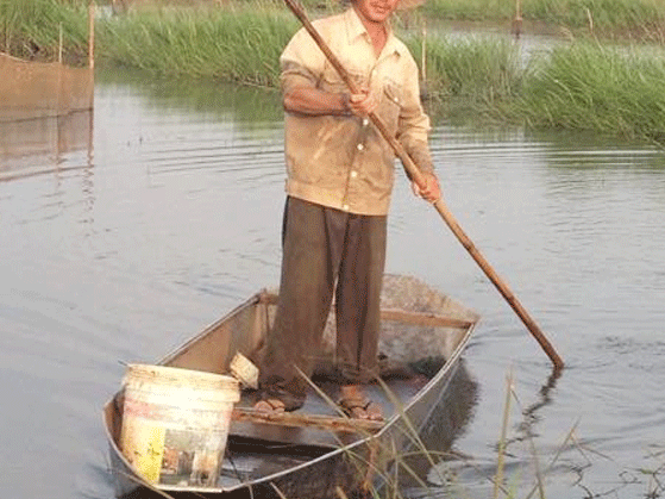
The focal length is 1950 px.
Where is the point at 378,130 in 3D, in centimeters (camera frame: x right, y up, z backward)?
(15, 39, -640)

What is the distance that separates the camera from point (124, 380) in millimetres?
5941

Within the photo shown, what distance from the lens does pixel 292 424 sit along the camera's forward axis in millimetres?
6520

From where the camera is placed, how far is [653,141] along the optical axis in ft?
50.3

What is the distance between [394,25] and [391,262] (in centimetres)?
1351

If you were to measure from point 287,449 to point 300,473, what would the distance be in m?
0.81

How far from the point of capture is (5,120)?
627 inches

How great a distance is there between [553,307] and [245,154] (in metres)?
5.46

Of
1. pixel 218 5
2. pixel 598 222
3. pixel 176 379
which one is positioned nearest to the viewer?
pixel 176 379

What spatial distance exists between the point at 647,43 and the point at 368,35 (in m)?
18.7

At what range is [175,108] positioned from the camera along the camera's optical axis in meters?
17.9

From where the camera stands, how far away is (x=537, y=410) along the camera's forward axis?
800 centimetres

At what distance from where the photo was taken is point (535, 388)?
327 inches

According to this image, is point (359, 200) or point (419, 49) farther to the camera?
point (419, 49)

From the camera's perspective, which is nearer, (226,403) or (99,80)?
(226,403)

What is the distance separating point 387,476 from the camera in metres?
5.18

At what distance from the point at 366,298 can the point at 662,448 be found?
4.60ft

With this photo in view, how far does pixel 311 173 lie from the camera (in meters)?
6.59

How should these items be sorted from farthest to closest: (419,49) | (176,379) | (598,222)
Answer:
(419,49), (598,222), (176,379)

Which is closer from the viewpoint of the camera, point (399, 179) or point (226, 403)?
point (226, 403)

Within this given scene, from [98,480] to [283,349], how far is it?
81cm

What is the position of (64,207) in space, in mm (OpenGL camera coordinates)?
(-1682, 262, -12257)

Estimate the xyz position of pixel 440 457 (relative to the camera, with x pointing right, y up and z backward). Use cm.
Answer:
(40, -77, -719)
